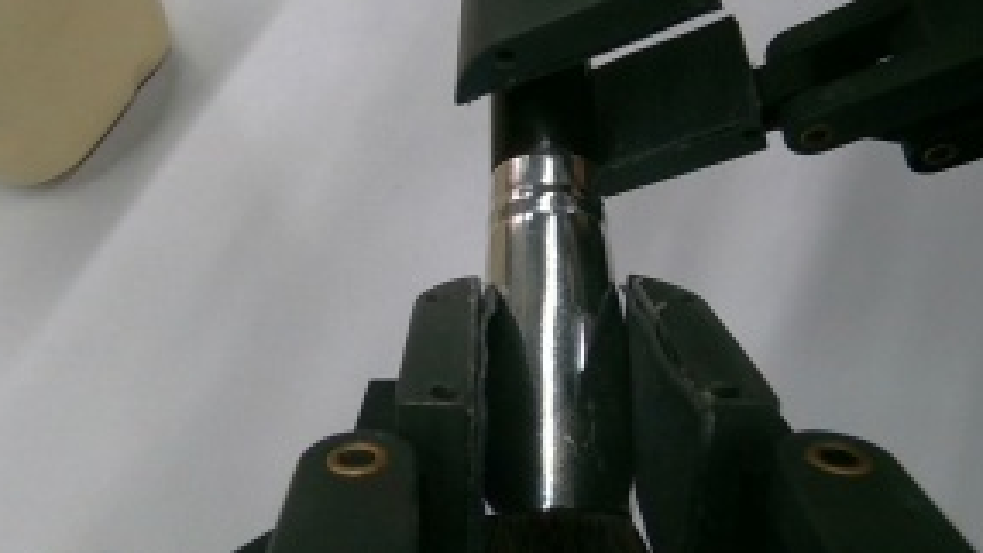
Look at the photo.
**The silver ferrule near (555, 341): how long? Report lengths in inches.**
1.7 inches

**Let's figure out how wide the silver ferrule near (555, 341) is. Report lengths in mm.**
15 millimetres

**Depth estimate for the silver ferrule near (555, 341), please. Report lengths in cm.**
8.5 centimetres

